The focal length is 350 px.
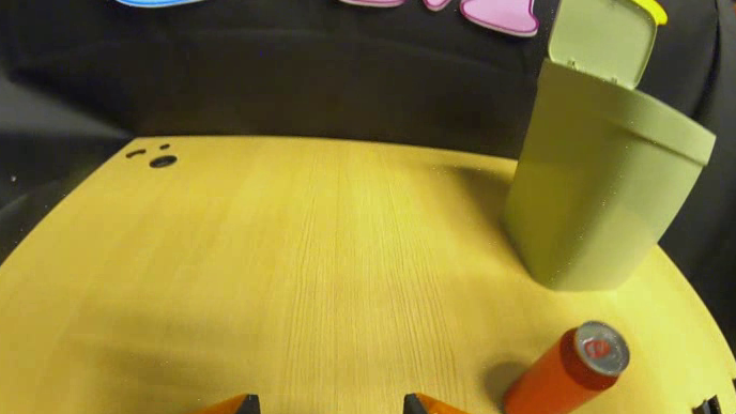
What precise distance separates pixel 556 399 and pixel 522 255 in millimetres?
277

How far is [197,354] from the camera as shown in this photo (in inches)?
9.88

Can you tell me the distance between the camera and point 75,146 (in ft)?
1.74

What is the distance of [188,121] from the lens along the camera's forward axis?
598mm

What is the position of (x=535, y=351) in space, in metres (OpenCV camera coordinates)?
(0.184, 0.165, 0.303)

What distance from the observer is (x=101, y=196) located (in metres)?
0.45

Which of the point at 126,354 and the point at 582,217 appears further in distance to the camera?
the point at 582,217

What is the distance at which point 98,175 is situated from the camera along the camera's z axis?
1.646 feet

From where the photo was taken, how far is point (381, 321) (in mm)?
321

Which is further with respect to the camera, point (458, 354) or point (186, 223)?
point (186, 223)

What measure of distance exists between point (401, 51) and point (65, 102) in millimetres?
668

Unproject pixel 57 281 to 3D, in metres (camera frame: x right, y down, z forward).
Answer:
(-0.375, 0.089, 0.279)

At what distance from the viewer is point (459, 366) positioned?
0.923ft

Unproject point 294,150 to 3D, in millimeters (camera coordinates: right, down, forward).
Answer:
(-139, -127, 647)

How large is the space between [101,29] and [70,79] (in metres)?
0.14

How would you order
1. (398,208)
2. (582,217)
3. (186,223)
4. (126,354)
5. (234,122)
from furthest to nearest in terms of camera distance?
(234,122) > (398,208) > (186,223) > (582,217) > (126,354)

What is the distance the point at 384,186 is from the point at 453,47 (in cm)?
32.3

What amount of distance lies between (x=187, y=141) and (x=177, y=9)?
33.4 cm

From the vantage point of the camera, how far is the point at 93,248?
0.34 meters

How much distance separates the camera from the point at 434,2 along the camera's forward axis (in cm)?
50.0

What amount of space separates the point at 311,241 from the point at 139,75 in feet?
1.59

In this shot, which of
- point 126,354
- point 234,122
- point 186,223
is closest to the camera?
point 126,354

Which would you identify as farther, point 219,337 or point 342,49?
point 342,49
